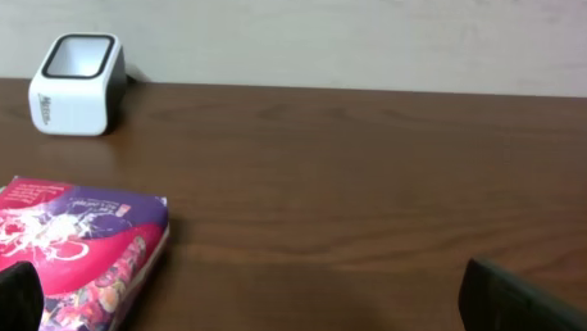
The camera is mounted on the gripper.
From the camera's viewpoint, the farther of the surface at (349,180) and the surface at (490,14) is the surface at (490,14).
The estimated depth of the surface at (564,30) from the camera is 578 mm.
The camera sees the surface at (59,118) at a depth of 431 mm.
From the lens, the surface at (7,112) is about 483 mm away.
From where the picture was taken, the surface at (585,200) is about 414 mm away.
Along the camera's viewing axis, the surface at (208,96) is 555 mm out.
